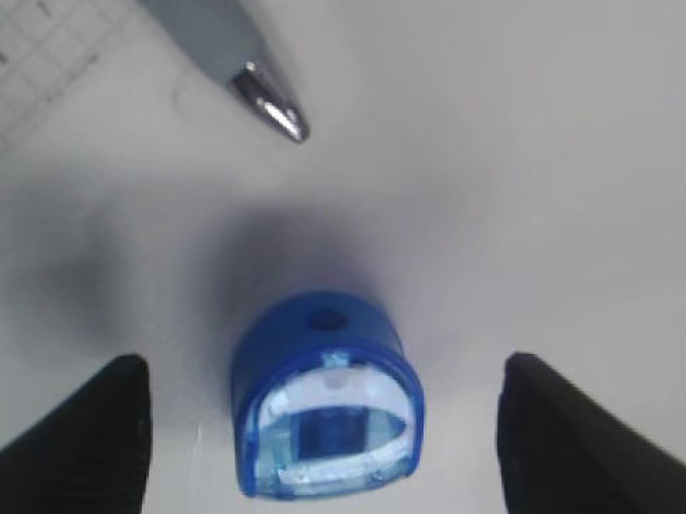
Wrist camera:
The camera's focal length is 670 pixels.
Confirm or deny: the blue pencil sharpener is wider than 20 mm.
1. Yes 2. No
1
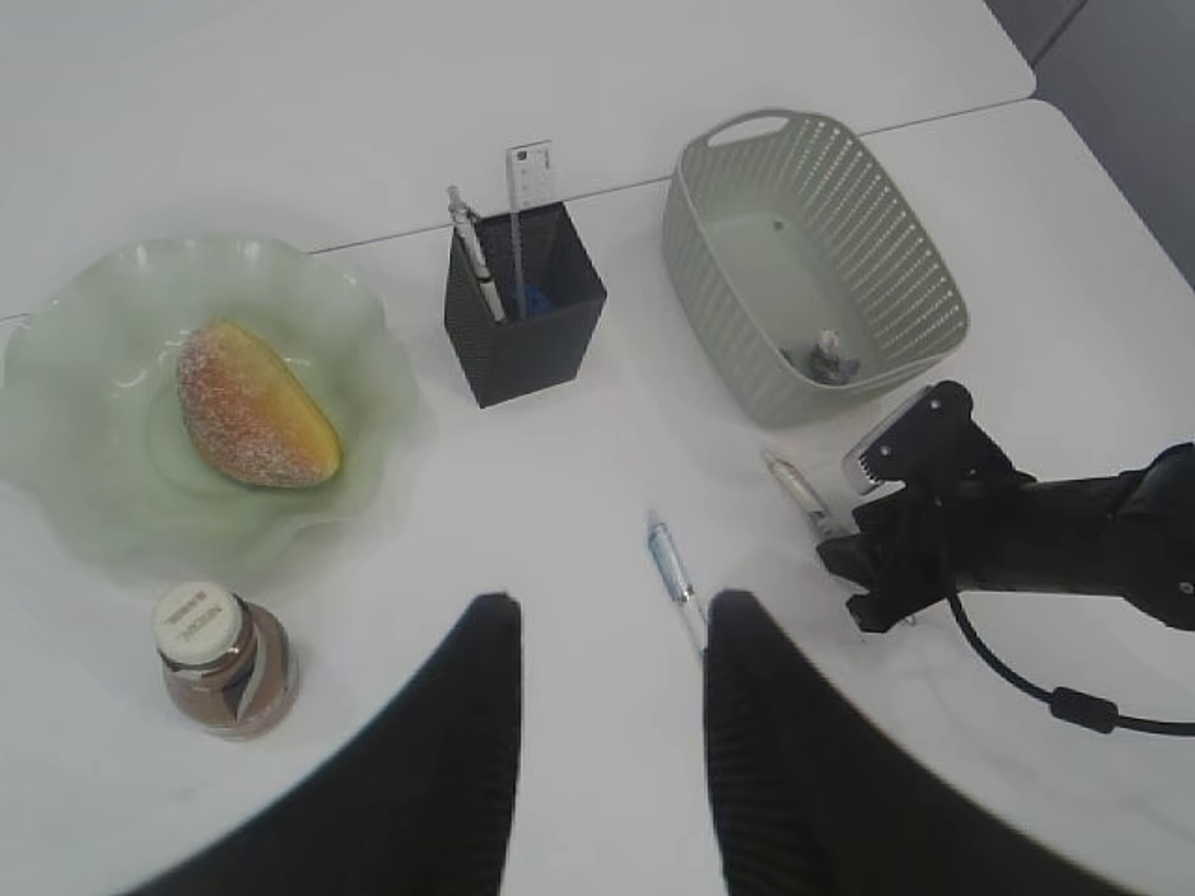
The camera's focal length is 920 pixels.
Confirm or deny: the bread is wider than 100 mm.
1. Yes 2. No
2
